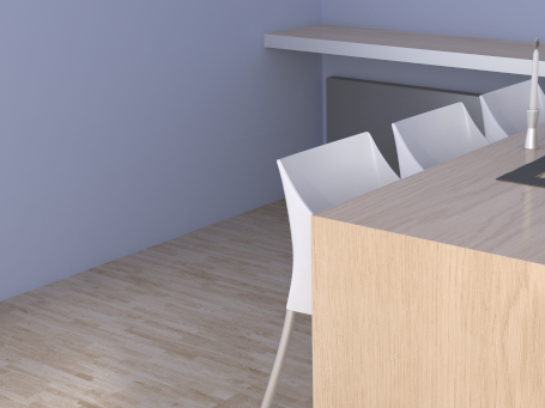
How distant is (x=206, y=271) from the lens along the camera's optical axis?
439 centimetres

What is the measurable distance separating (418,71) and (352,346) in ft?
8.76

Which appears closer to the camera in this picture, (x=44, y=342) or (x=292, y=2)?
(x=44, y=342)

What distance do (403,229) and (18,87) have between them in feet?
6.57

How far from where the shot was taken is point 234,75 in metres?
4.94

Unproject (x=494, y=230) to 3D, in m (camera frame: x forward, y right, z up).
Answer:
(2.51, 0.53, -0.06)

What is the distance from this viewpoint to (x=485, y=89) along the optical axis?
16.0ft

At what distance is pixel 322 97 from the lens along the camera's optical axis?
5505 millimetres

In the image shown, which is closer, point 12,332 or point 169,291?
point 12,332

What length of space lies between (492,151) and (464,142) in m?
0.40

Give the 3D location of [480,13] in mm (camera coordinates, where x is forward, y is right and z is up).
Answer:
(4814, 952, 870)

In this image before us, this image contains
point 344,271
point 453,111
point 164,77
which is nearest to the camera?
point 344,271

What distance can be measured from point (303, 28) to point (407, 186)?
249 centimetres

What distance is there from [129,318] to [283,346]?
1.03m

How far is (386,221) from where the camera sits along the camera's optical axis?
2596 mm

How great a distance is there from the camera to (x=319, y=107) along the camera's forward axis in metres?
5.49

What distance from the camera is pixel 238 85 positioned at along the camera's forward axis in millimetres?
4979

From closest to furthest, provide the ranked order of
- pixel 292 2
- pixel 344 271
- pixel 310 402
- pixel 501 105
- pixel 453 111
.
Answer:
pixel 344 271, pixel 310 402, pixel 453 111, pixel 501 105, pixel 292 2

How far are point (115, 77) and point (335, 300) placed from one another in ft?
6.66

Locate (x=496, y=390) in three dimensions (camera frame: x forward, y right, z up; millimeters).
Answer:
(2428, 520, -434)

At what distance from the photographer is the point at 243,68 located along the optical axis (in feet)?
16.4

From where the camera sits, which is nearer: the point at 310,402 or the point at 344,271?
the point at 344,271

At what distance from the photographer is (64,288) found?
423 cm
